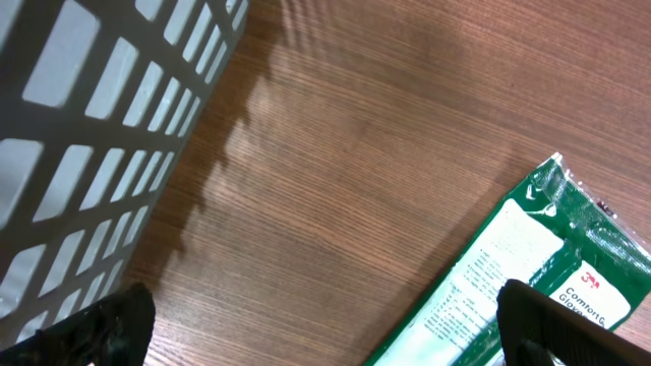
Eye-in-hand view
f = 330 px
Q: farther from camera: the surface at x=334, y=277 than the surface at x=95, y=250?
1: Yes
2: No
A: 1
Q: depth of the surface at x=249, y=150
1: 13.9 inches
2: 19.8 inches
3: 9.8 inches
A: 3
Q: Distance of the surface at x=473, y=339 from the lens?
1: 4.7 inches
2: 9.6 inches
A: 2
